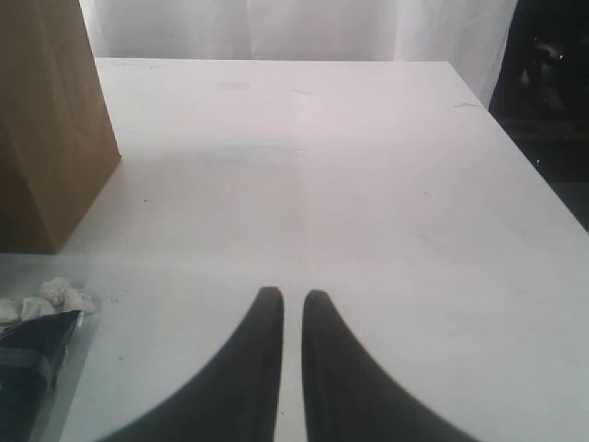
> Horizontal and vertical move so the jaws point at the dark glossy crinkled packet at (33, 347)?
Left: 145 millimetres; down: 96 millimetres
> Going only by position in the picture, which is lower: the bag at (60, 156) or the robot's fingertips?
The robot's fingertips
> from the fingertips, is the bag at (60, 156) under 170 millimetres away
No
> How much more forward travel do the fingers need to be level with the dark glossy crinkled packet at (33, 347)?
114 millimetres
